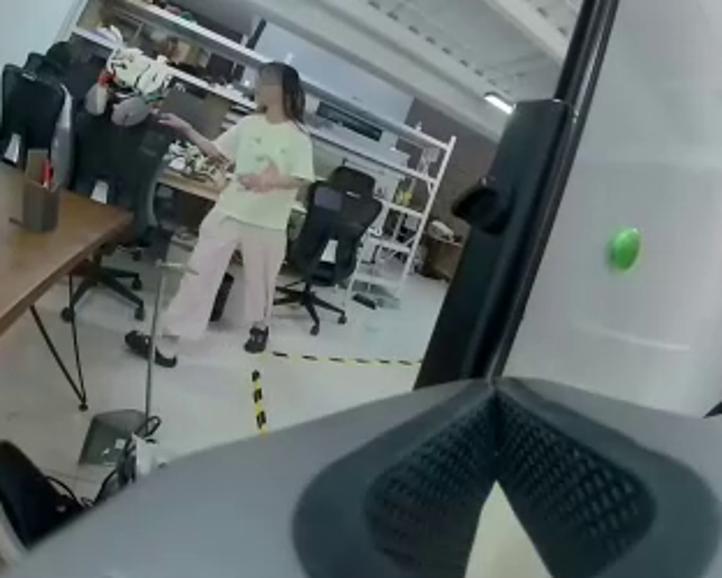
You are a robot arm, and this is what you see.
(1) At what distance from the camera does pixel (x=389, y=290) appear?
[1] 3.1 m
[2] 4.8 m
[3] 7.6 m
Solution: [2]
(2) At what distance from the camera does pixel (x=429, y=84) appear?
[1] 0.6 m
[2] 4.3 m
[3] 1.2 m
[4] 2.3 m
Solution: [2]
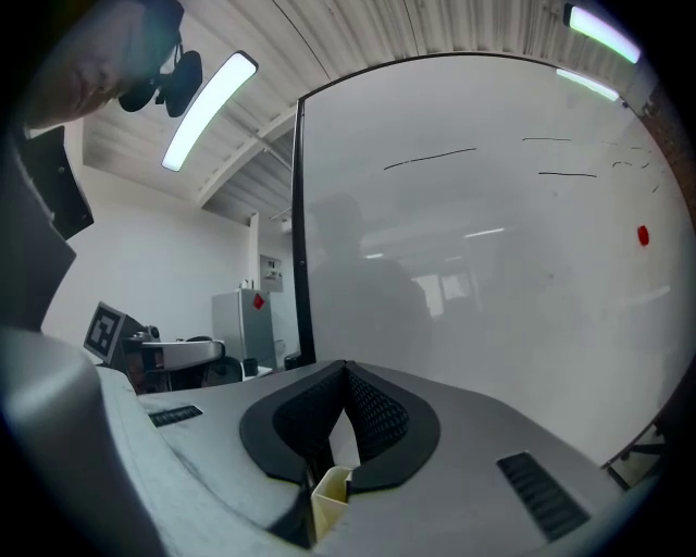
(3) At what distance from the camera does pixel (x=288, y=331) appear?
[1] 3.1 m
[2] 1.6 m
Solution: [1]
(4) At what distance from the camera does pixel (x=255, y=271) appear?
[1] 2.7 m
[2] 3.9 m
Solution: [1]
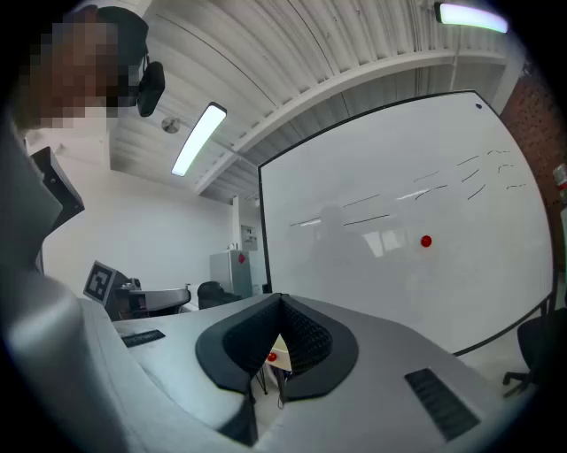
(5) At what distance from the camera does pixel (x=314, y=174) appear?
[1] 0.8 m
[2] 0.4 m
[3] 1.3 m
[4] 0.5 m
Solution: [4]
(6) At what distance from the camera does pixel (x=229, y=161) appear?
[1] 4.0 m
[2] 2.1 m
Solution: [2]
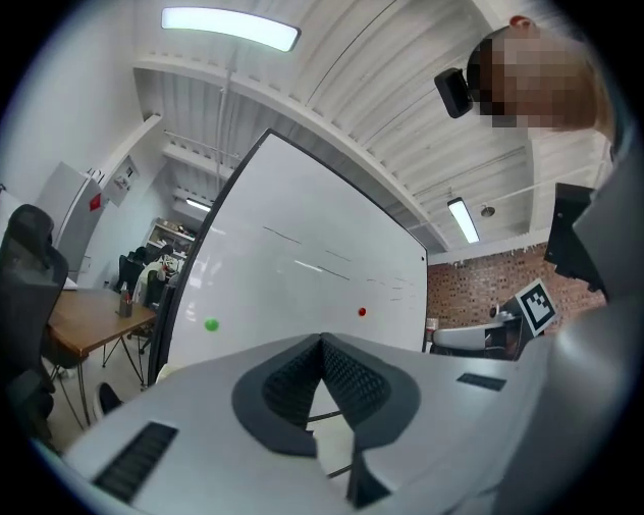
(7) At what distance from the camera does pixel (x=227, y=262) appear?
[1] 0.6 m
[2] 0.2 m
[3] 1.1 m
[4] 0.4 m
Solution: [4]
(8) At what distance from the camera does pixel (x=232, y=223) appear?
[1] 0.2 m
[2] 0.4 m
[3] 0.7 m
[4] 1.4 m
Solution: [2]
